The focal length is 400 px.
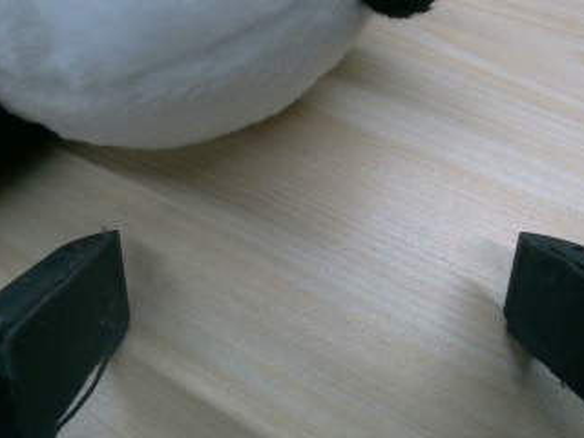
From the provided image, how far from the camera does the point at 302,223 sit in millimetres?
124

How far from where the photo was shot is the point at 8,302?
60 mm

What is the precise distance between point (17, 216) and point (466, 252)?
5.69 inches

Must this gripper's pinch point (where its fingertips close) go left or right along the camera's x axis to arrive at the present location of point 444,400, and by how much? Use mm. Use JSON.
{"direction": "right", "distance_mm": 34}

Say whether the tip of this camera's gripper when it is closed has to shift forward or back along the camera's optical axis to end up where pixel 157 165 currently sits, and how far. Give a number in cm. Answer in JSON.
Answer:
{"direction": "forward", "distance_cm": 2.3}

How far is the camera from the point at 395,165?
13.3cm

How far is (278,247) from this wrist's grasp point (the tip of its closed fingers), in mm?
13

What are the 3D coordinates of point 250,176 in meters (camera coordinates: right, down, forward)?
(-0.014, -0.014, 0.133)

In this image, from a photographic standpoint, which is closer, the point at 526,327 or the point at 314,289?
the point at 526,327

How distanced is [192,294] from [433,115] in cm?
10.1

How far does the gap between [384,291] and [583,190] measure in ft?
0.24

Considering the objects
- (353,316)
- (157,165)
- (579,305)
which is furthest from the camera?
(157,165)

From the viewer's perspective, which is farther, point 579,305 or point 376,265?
point 376,265

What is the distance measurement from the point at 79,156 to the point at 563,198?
161mm

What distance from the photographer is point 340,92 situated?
0.15 meters

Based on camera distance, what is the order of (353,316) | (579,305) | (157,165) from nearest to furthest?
(579,305) < (353,316) < (157,165)

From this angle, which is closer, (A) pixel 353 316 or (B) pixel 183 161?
(A) pixel 353 316

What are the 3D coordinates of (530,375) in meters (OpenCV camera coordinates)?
(0.062, 0.041, 0.105)

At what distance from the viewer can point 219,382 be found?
105mm

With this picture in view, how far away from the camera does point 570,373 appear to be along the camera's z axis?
73 millimetres

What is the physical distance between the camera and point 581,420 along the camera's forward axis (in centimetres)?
9.3

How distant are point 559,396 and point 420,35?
13.2cm

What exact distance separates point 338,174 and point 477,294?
55 mm

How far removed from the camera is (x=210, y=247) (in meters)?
0.12

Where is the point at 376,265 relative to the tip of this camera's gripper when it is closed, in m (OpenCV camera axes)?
(0.020, 0.007, 0.005)

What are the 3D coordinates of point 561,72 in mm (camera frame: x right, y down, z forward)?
(99, -54, 147)

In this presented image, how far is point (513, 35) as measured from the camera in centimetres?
15.6
